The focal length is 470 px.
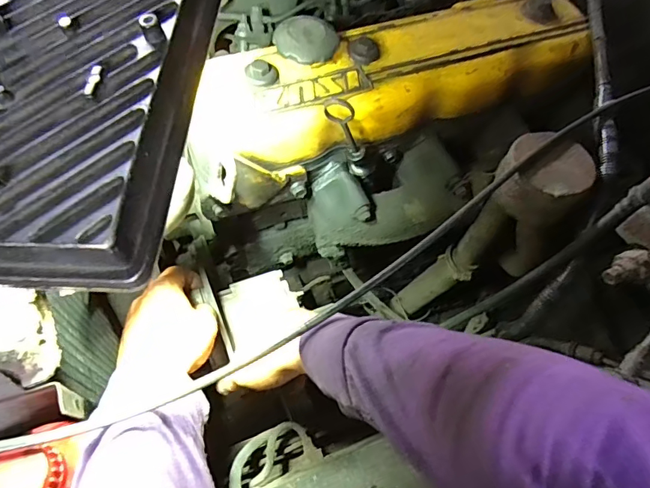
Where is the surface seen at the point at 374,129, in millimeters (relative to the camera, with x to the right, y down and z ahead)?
(55, -127, 526)

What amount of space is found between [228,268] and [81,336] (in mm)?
201

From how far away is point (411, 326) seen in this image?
0.32m

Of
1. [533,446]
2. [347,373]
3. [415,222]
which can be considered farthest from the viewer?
[415,222]

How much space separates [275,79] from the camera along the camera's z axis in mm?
482

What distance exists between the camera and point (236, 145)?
46.0 cm

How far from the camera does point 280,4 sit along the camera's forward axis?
62.3 cm

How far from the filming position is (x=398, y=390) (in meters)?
0.29

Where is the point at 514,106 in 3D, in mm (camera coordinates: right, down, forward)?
(237, -171, 592)

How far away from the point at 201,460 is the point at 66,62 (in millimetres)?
248

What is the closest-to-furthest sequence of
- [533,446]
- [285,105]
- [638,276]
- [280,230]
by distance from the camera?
[533,446], [638,276], [285,105], [280,230]

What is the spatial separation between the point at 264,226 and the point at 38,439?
341 millimetres

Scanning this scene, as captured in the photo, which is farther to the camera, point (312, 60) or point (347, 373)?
point (312, 60)

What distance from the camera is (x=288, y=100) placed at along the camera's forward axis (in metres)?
0.47

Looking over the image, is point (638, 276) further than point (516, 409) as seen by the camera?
Yes

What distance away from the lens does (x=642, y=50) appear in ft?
2.16

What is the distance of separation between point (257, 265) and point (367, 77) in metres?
0.28

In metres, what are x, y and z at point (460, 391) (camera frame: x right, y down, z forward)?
(0.074, 0.081, 0.256)

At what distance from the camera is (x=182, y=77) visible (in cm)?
20.9

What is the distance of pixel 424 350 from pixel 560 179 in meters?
0.25

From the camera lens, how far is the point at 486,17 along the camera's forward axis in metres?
0.57

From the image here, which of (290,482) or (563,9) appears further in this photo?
(563,9)

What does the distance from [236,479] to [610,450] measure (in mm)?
327
